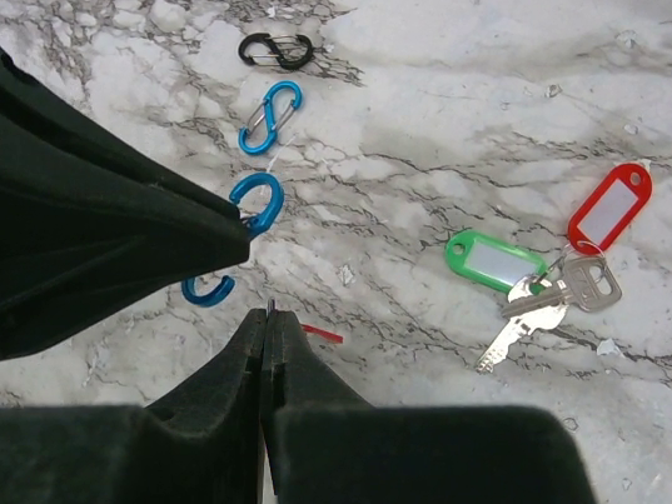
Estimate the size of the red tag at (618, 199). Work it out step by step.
Actual span ≈ 4.8 cm
Opposite edges: (575, 249), (644, 169)
Span in pixels = √((644 - 575)² + (249 - 169)²) = 106 px
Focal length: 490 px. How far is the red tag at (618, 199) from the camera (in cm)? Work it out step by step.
Distance = focal length × actual span / span in pixels = 490 × 4.8 / 106 = 22.2 cm
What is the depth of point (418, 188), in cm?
26.1
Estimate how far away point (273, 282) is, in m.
0.270
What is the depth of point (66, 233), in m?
0.125
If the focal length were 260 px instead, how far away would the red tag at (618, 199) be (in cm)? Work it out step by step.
Distance = focal length × actual span / span in pixels = 260 × 4.8 / 106 = 11.8 cm
